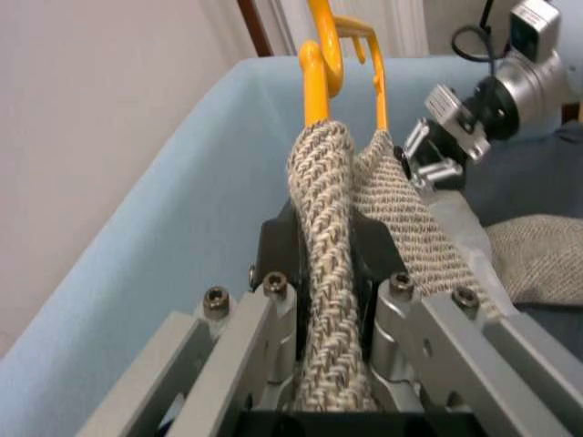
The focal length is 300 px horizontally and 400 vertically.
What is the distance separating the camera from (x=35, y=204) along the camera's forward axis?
0.434m

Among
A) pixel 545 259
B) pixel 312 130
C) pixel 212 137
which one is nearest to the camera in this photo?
pixel 312 130

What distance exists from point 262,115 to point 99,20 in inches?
13.90

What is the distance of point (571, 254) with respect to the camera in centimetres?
39.5

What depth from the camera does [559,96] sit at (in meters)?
0.340

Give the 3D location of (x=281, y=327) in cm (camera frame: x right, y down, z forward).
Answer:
(-0.2, 2.4, 8.8)

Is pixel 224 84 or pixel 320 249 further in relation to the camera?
pixel 224 84

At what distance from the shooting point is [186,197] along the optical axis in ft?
1.732

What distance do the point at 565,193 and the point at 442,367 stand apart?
615 mm

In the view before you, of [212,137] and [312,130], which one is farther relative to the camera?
[212,137]

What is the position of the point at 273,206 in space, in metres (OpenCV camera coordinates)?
(-0.037, -0.026, 0.726)

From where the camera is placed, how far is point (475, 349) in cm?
6.6

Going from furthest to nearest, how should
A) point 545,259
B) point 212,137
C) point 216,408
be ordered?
1. point 212,137
2. point 545,259
3. point 216,408

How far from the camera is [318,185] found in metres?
0.119

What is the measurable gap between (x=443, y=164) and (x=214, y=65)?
63.9 cm

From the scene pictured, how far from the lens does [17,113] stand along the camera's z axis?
427 millimetres

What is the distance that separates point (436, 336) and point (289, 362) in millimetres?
44

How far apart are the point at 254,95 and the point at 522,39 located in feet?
1.720

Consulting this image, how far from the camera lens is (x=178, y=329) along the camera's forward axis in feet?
0.255

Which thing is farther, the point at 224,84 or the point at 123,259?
the point at 224,84

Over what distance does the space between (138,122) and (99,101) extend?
7.7cm

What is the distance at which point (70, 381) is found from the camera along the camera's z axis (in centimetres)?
36.7

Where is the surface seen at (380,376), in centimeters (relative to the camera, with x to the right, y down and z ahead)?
(3.0, 3.9, 9.8)
